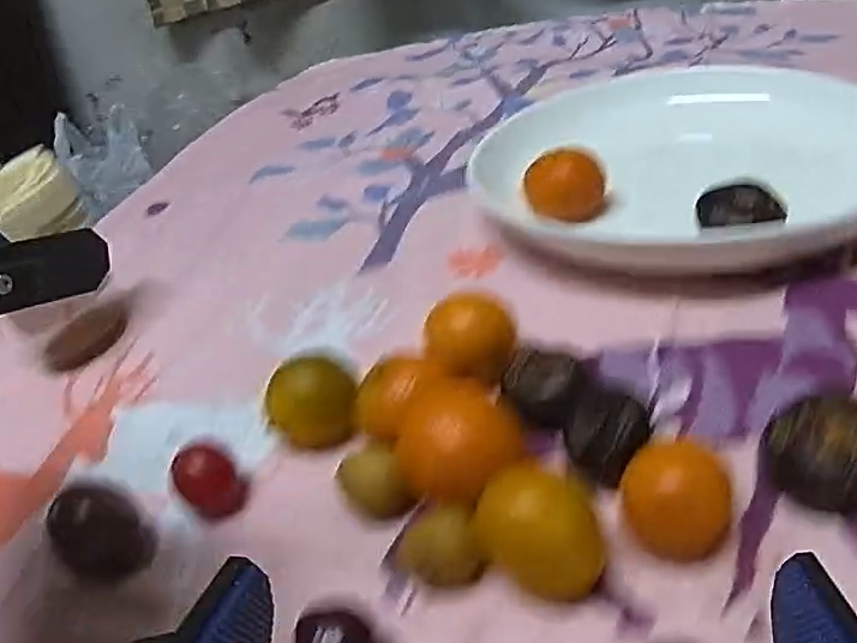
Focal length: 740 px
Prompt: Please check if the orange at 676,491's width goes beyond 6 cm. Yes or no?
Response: no

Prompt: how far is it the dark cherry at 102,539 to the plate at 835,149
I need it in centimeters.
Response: 42.6

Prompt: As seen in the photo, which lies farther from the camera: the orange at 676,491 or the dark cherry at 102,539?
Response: dark cherry

